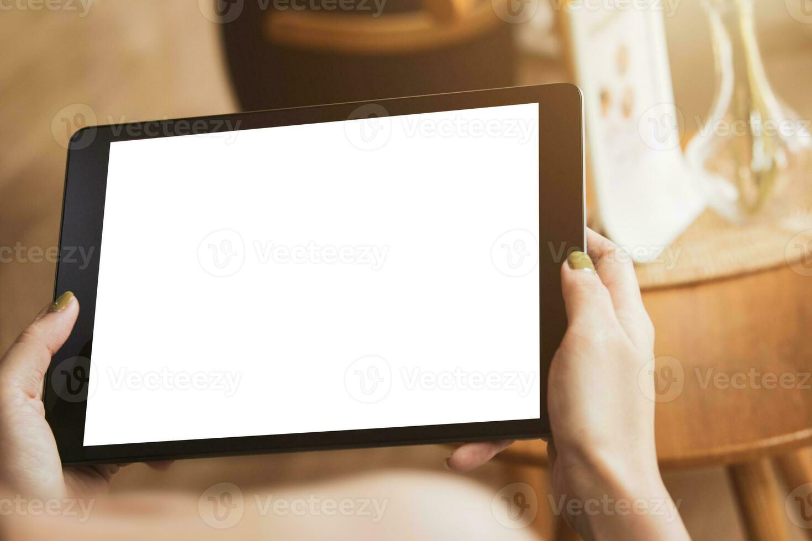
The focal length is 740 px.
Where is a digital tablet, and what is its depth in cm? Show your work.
Location: (316, 275)
Edges: (56, 356), (580, 218)
Size in the image = √((580 − 56)² + (356 − 218)²) = 542 px
Physical size ≈ 25.6 cm
Depth = focal length × physical size ÷ size in the image = 740 × 25.6 ÷ 542 = 35.0 cm
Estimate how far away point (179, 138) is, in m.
0.380
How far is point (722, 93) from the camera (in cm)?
48.4
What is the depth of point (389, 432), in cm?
33.5
